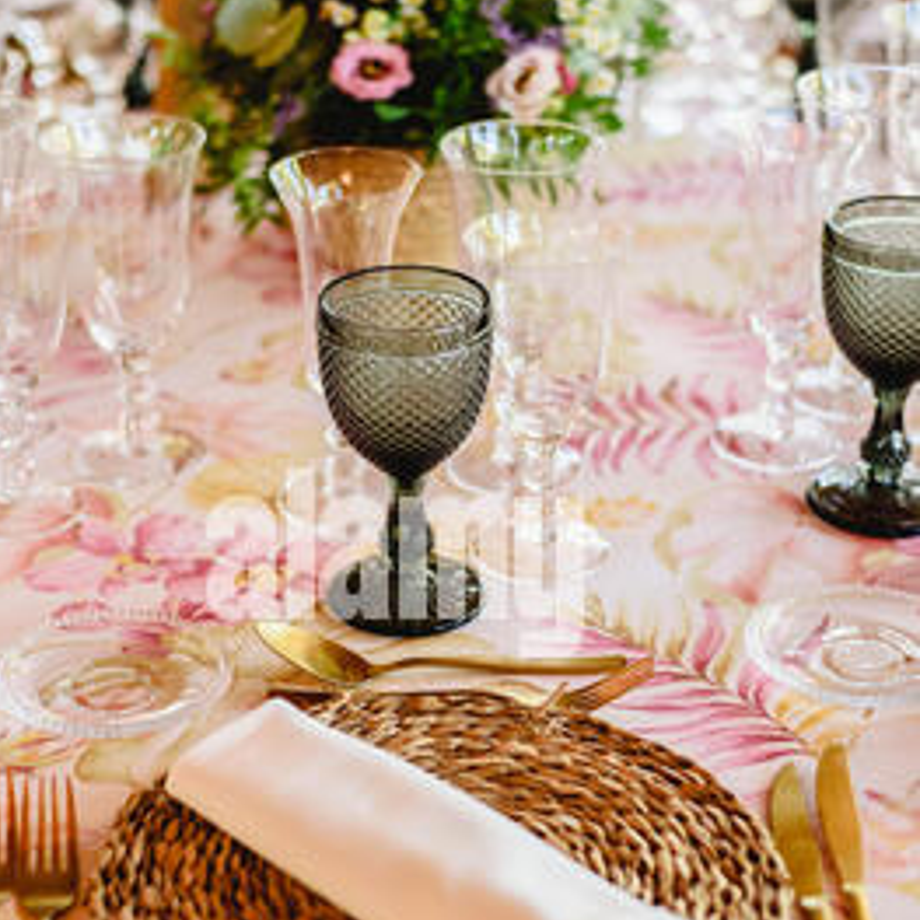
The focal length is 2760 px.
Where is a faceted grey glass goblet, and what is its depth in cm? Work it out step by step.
Location: (404, 428)
Opposite edges: (404, 267), (407, 634)
Apparent span = √((407 - 404)² + (634 - 267)²) = 367 px
True span ≈ 18.6 cm
Distance from the camera = focal length × true span / apparent span = 2760 × 18.6 / 367 = 139.9 cm
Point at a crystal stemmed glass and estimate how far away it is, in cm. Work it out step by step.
Location: (330, 250)
Opposite edges: (327, 533), (348, 148)
Apparent span = √((348 - 327)² + (533 - 148)²) = 386 px
True span ≈ 21.4 cm
Distance from the camera = focal length × true span / apparent span = 2760 × 21.4 / 386 = 153.0 cm
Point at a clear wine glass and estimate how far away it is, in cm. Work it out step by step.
Location: (131, 271)
Opposite edges: (127, 113), (141, 491)
Apparent span = √((141 - 127)² + (491 - 113)²) = 378 px
True span ≈ 21.7 cm
Distance from the camera = focal length × true span / apparent span = 2760 × 21.7 / 378 = 158.4 cm
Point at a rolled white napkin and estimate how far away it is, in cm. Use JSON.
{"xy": [449, 886], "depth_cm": 115.4}
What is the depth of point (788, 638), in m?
1.406
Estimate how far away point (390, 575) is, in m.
1.451
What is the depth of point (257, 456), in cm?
161.5
